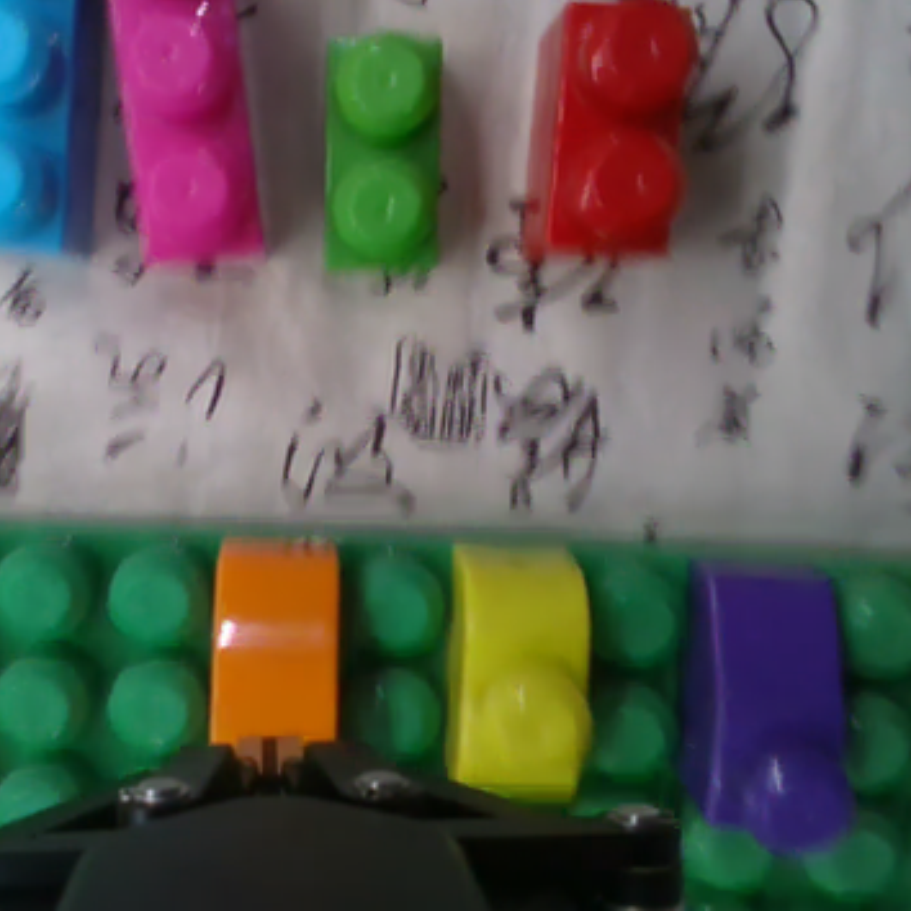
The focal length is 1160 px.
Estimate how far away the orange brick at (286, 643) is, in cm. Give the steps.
Physical span ~ 3.2 cm
Endpoints: (211, 642), (337, 645)
Span in pixels = sqrt((337 - 211)**2 + (645 - 642)**2) = 126 px
Distance = focal length * physical span / span in pixels = 1160 * 3.2 / 126 = 29.5 cm
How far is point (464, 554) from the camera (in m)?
0.31
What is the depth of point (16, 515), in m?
0.34
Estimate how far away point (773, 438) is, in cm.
33.5
